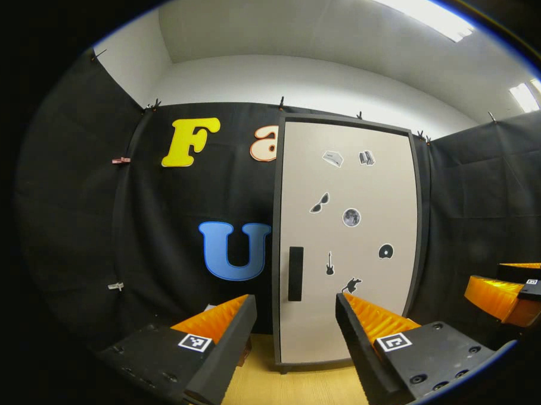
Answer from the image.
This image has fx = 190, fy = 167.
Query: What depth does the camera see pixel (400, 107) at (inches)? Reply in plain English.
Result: Pixel (400, 107) sits 38.5 in from the camera.
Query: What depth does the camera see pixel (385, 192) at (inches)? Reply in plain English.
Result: Pixel (385, 192) sits 16.2 in from the camera.
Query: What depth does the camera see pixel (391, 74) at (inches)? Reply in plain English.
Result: Pixel (391, 74) sits 38.3 in from the camera.
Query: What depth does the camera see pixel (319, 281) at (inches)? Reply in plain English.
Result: Pixel (319, 281) sits 15.8 in from the camera.
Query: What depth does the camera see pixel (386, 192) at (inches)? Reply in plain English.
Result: Pixel (386, 192) sits 16.2 in from the camera.
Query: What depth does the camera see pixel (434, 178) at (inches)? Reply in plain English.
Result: Pixel (434, 178) sits 35.1 in from the camera.
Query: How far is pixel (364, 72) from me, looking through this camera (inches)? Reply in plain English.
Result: Looking through the camera, pixel (364, 72) is about 40.7 in away.
